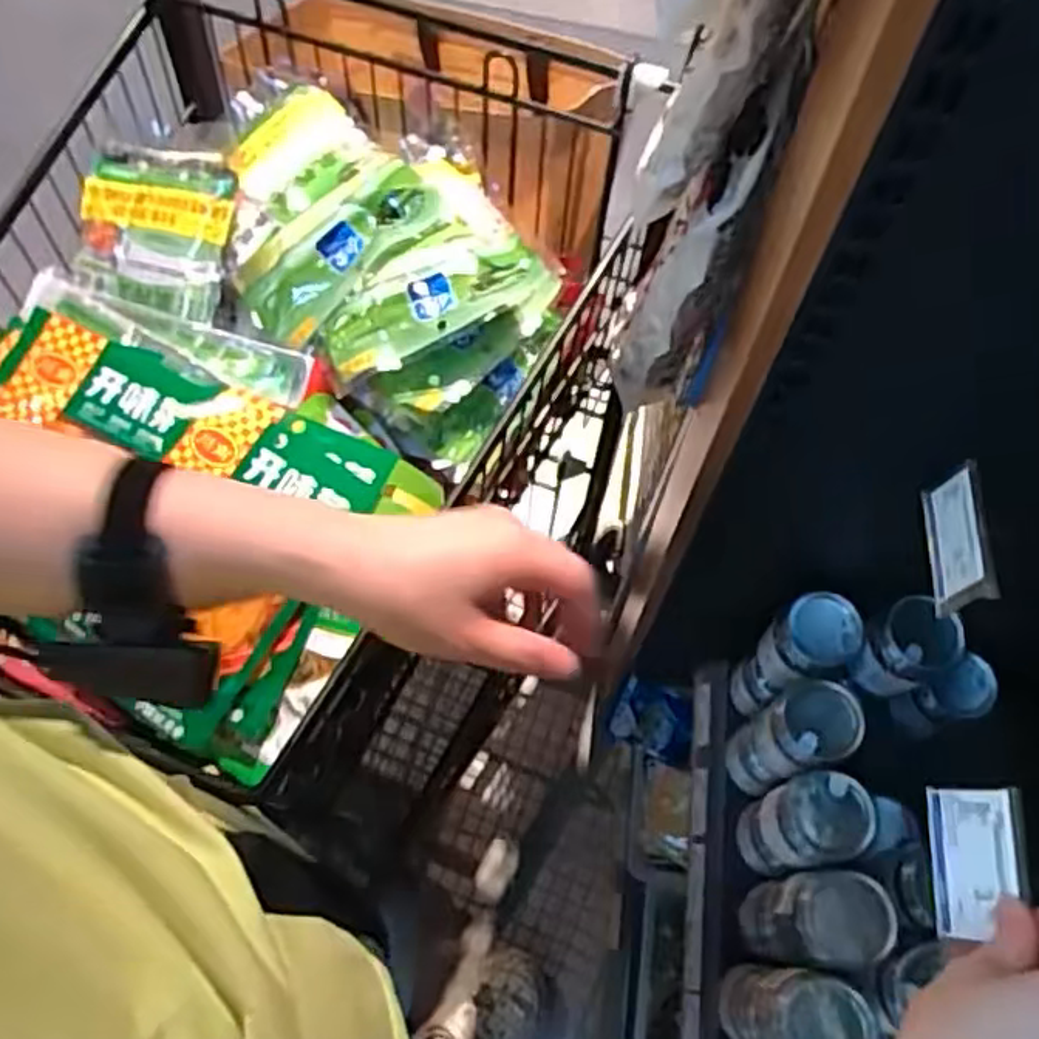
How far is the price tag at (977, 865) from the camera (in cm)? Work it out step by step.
Opposite edges: (972, 789), (983, 942)
Actual size ≈ 7.2 cm
Apparent size = sqrt((983 - 972)^2 + (942 - 789)^2) = 153 px
Focal length ≈ 880 px
Distance from the camera = focal length * actual size / apparent size = 880 * 7.2 / 153 = 41.4 cm
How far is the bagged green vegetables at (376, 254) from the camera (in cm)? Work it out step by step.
Opposite edges: (238, 99), (533, 352)
Actual size ≈ 29.2 cm
Apparent size = sqrt((533 - 238)^2 + (352 - 99)^2) = 389 px
Distance from the camera = focal length * actual size / apparent size = 880 * 29.2 / 389 = 66.1 cm
